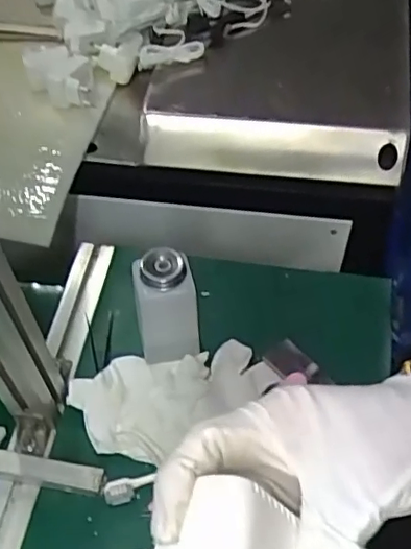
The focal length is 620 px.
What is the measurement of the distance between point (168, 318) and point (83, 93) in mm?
332

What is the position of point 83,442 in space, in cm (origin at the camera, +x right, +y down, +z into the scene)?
(-11.0, 15.1, 54.6)

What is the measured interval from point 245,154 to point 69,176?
0.385m

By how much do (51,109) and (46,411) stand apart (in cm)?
39.3

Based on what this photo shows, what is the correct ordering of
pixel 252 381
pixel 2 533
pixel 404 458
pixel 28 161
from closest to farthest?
pixel 404 458, pixel 2 533, pixel 252 381, pixel 28 161

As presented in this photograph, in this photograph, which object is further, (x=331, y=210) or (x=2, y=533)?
(x=331, y=210)

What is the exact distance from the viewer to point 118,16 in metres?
0.832

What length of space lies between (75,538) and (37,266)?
14.02 inches

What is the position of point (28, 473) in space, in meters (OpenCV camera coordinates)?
(-0.154, 0.173, 0.522)

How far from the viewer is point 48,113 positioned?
75.7 cm

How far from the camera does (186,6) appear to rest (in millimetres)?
771

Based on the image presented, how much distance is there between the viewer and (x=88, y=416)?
1.800ft

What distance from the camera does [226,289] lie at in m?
0.655

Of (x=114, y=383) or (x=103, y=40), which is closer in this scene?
(x=114, y=383)

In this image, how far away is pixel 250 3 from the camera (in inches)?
31.73

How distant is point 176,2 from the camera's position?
0.764m

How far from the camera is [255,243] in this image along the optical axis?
76.6cm

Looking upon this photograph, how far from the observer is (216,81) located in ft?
2.612

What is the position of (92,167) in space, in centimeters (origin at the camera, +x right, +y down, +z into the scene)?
(-13.0, -12.3, 71.1)

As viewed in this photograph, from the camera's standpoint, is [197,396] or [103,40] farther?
[103,40]

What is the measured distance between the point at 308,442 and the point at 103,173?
1.704ft

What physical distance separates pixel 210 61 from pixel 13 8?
386 millimetres

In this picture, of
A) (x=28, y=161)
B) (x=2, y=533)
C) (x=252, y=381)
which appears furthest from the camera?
(x=28, y=161)
